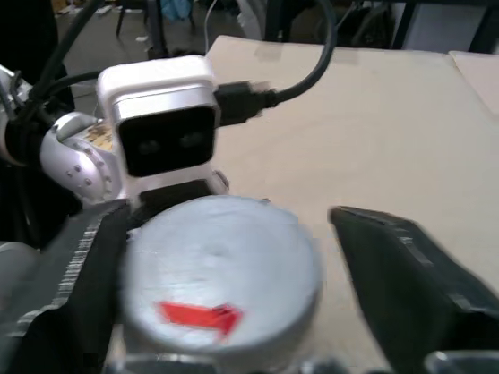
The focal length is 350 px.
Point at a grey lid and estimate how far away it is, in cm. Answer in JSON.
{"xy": [215, 251], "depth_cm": 9.0}
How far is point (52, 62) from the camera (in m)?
0.181
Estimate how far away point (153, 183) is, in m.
0.158
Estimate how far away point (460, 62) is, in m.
0.570
